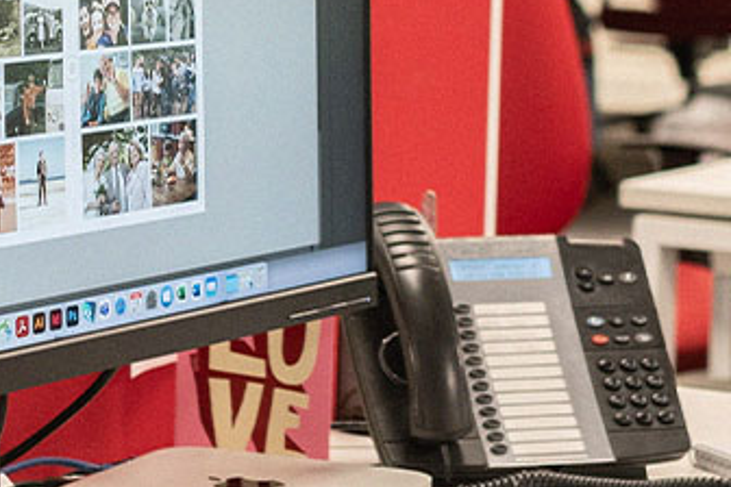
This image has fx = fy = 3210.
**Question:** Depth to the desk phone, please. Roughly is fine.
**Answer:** Approximately 233 centimetres.

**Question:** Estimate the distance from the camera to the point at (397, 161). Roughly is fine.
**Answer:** Maybe 270 centimetres.

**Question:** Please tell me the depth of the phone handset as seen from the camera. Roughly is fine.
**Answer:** It's roughly 225 centimetres from the lens.

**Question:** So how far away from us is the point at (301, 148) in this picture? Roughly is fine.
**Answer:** 213 centimetres, roughly.

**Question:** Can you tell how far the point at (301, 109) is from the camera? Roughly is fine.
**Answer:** Approximately 213 centimetres.

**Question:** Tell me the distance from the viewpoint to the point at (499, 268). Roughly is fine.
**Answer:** The camera is 236 centimetres from the point at (499, 268).

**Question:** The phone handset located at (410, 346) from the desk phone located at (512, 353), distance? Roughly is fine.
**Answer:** The distance is about 11 centimetres.

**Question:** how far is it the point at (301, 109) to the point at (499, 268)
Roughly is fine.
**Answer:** About 30 centimetres apart.

